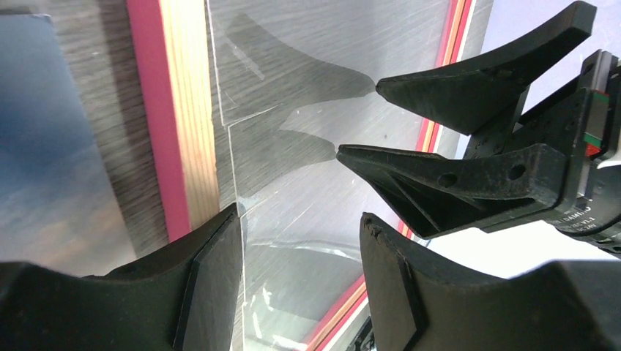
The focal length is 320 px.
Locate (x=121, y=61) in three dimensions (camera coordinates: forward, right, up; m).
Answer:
(0.100, -0.060, 0.036)

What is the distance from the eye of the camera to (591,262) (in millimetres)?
36

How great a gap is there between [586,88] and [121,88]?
18.2 centimetres

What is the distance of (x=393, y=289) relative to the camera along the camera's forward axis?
0.296ft

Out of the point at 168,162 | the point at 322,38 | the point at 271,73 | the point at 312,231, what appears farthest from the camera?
the point at 312,231

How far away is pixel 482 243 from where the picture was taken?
72.4 cm

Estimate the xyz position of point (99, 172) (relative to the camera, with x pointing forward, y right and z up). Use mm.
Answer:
(105, -71, 1)

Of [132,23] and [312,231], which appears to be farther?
[312,231]

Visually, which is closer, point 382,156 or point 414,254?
point 414,254

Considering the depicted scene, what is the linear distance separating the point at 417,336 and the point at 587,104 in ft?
0.417

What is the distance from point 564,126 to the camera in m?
0.135

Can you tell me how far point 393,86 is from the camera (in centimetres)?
22.2

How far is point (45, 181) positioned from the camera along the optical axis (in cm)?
9.3

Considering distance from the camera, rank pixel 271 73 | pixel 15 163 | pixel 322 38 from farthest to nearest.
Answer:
pixel 322 38 > pixel 271 73 > pixel 15 163

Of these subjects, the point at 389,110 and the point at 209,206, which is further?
the point at 389,110

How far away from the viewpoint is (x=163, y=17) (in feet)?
0.297

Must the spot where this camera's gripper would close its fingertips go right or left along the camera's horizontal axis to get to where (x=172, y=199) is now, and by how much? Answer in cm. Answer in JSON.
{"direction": "left", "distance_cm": 5.1}

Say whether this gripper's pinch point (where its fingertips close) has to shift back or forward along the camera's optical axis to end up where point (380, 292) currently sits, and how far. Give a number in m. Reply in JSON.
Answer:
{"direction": "back", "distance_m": 0.043}

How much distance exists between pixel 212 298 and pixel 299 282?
17.3 centimetres

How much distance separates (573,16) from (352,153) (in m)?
0.126

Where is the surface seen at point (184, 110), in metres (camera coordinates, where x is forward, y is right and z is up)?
(0.106, -0.042, 0.022)

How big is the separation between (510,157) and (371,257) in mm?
73

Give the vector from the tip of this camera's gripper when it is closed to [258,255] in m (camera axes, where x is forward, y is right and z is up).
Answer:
(0.048, -0.029, -0.031)

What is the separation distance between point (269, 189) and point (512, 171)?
12.0 cm

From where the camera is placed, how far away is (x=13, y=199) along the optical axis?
0.290 feet

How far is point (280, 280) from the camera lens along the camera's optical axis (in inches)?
9.00

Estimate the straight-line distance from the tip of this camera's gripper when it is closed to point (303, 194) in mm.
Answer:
66
